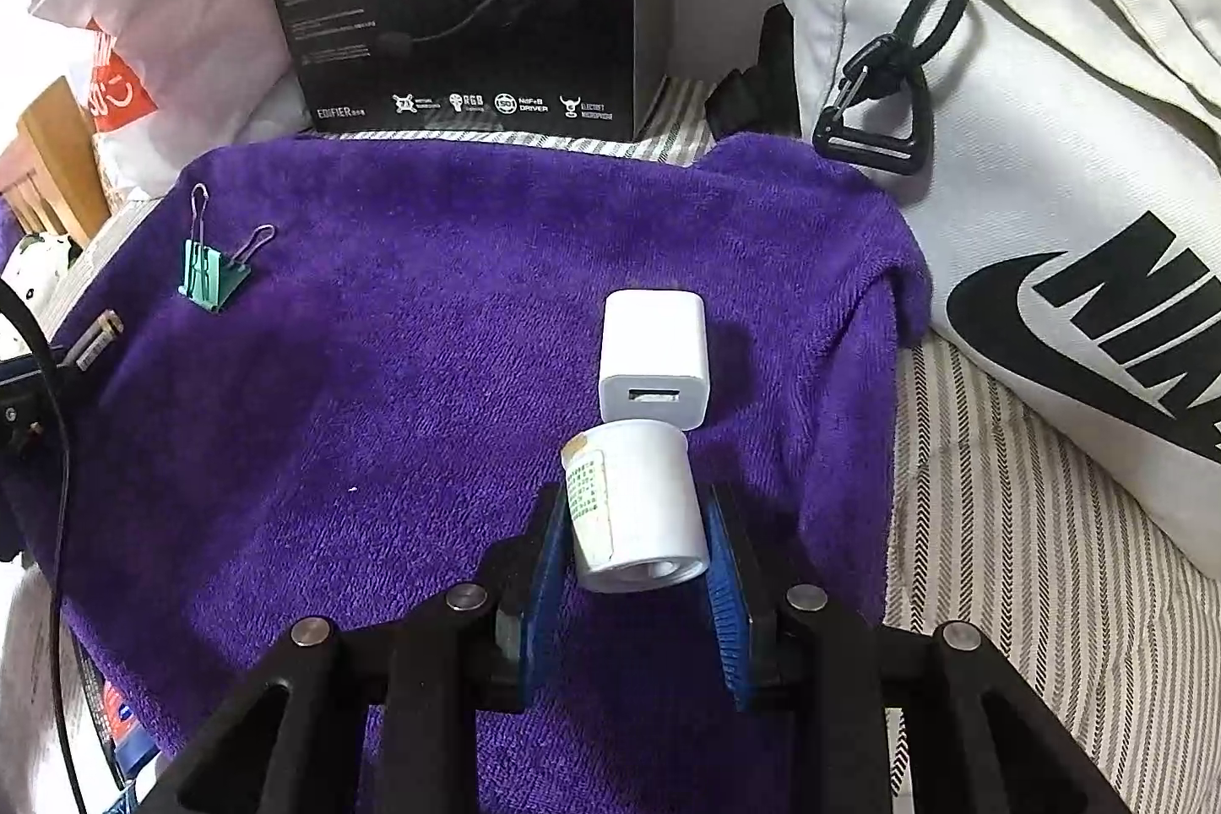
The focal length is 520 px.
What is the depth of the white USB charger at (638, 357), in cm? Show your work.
Real size ≈ 2.6 cm
Edges: (600, 355), (708, 362)
Size in pixels = √((708 - 600)² + (362 - 355)²) = 108 px
Depth = focal length × real size / size in pixels = 520 × 2.6 / 108 = 12.5 cm
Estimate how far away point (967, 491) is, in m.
0.13
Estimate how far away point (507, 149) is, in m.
0.17
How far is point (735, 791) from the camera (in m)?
0.09
